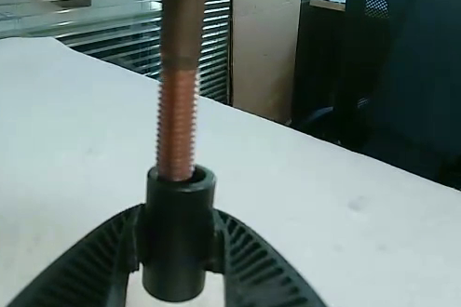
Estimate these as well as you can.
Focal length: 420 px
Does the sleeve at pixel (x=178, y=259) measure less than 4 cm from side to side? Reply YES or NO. YES.
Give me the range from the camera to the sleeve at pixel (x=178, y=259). Estimated at 12.3 cm.
